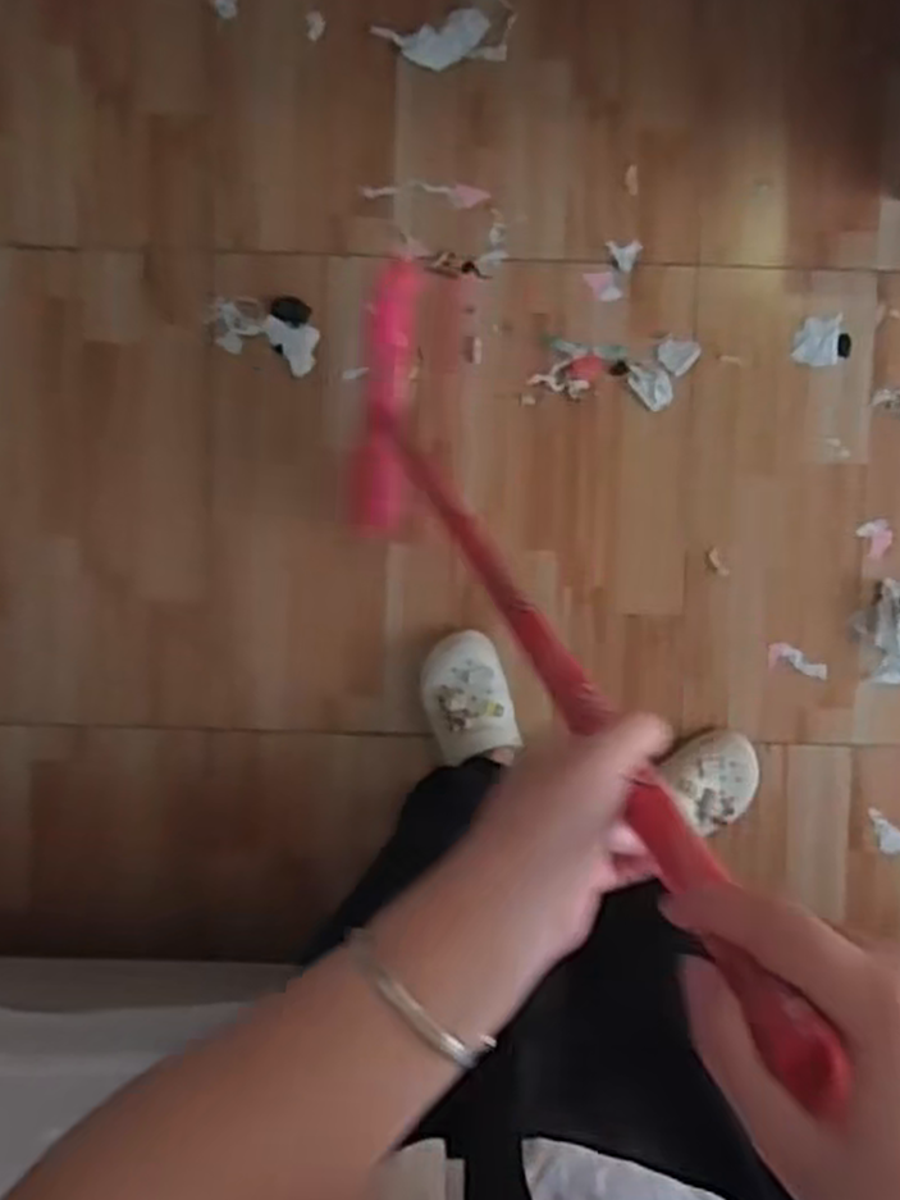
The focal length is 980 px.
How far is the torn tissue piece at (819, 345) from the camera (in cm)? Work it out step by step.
Endpoints: (793, 336), (846, 336)
Real size ≈ 6.6 cm
Size in the image = 846 − 793 = 53 px
Distance from the camera = focal length × real size / size in the image = 980 × 6.6 / 53 = 122.0 cm
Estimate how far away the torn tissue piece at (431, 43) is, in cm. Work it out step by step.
Endpoints: (375, 36), (487, 16)
Real size ≈ 13.8 cm
Size in the image = √((487 − 375)² + (36 − 16)²) = 114 px
Distance from the camera = focal length × real size / size in the image = 980 × 13.8 / 114 = 118.6 cm
